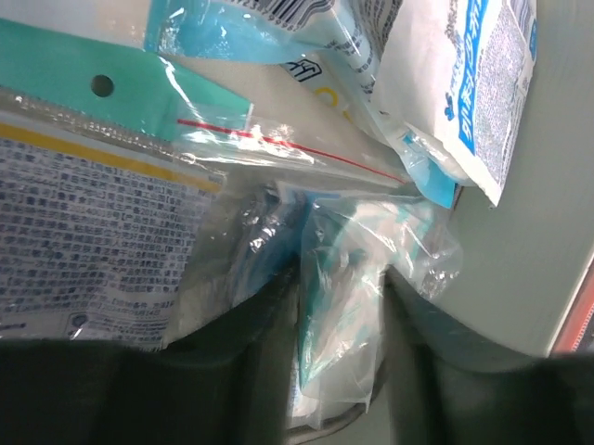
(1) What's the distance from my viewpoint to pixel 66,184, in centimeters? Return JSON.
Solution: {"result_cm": 9.2}
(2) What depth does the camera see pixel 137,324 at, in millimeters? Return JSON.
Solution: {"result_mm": 110}
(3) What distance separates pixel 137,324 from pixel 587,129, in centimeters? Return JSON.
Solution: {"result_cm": 18.6}
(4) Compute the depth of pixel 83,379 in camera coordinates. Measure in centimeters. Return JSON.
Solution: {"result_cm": 3.4}
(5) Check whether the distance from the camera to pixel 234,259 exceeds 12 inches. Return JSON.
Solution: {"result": false}
